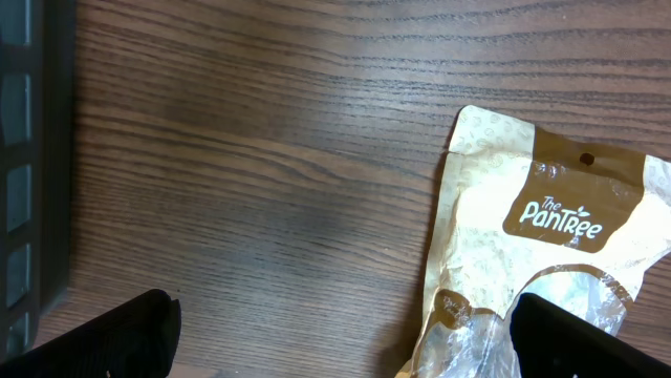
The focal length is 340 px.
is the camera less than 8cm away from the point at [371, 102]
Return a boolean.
False

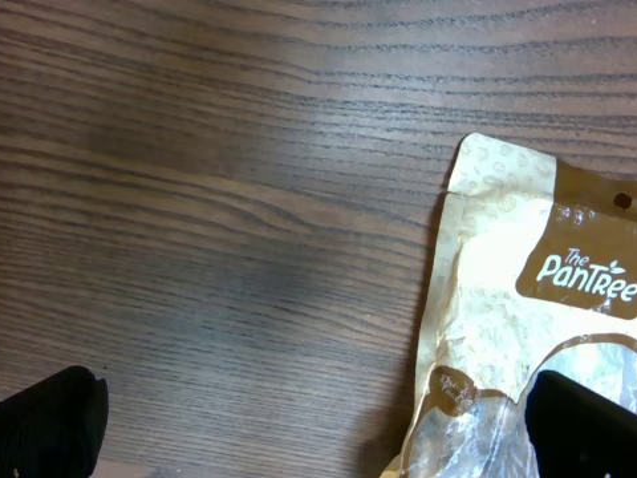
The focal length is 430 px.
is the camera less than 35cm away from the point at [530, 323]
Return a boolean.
True

